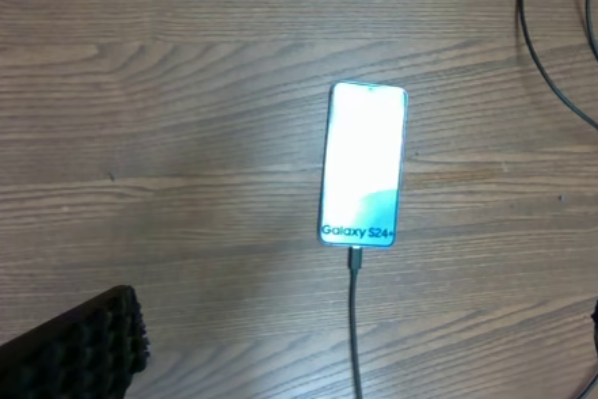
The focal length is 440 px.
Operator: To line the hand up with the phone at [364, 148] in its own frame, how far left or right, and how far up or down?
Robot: right by 0.009m, then down by 0.112m
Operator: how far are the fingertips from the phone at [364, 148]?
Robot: 0.341m
